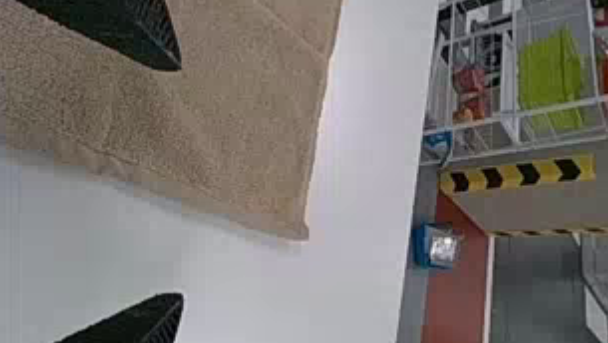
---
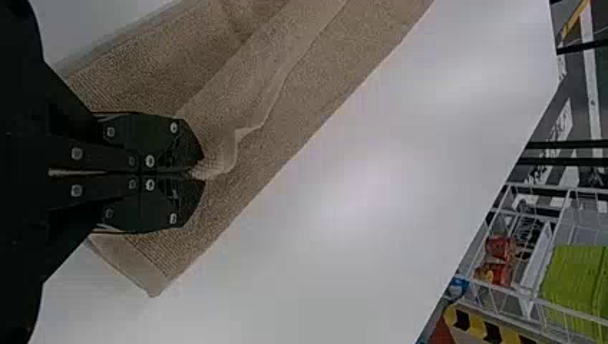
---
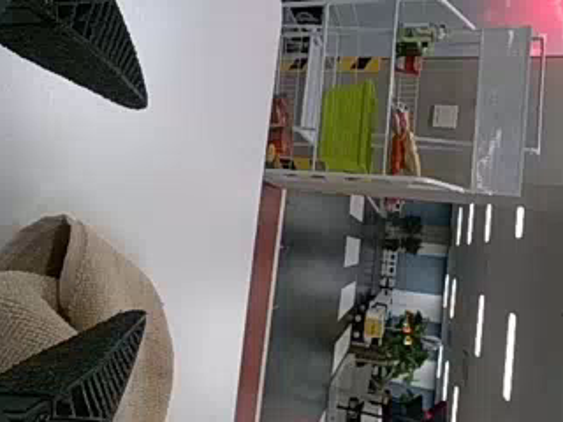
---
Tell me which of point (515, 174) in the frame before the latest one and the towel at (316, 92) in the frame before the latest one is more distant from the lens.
Point (515, 174) in the frame before the latest one.
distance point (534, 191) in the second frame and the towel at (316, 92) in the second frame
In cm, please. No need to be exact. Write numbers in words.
Two hundred twelve centimetres.
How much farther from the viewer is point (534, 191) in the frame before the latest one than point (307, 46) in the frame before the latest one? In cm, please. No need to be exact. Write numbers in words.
One hundred fifty-nine centimetres.
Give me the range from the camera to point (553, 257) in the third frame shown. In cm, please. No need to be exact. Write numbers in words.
Four hundred thirty-eight centimetres.
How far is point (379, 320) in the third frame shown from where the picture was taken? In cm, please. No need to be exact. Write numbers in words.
Eight hundred sixty-one centimetres.
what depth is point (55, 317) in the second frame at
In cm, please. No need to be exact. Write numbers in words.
Twenty centimetres.
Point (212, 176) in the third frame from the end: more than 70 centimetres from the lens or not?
No.
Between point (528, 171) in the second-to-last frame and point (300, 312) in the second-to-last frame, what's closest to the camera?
Point (300, 312) in the second-to-last frame.
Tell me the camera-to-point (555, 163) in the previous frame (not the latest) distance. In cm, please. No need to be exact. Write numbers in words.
Two hundred twelve centimetres.
